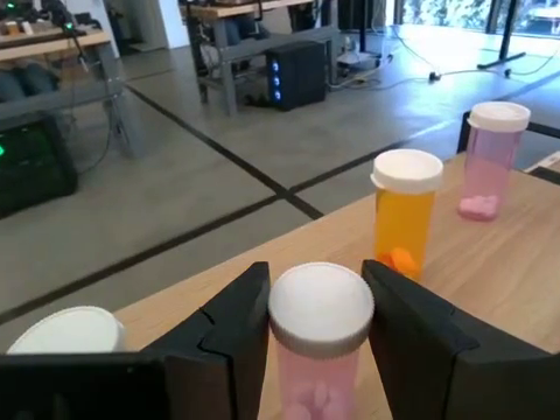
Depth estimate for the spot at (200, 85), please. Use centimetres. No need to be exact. 358 centimetres
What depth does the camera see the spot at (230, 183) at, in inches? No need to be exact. 88 inches
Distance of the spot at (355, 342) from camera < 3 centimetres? No
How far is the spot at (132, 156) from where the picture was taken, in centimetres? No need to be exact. 268 centimetres
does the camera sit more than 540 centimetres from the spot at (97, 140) No
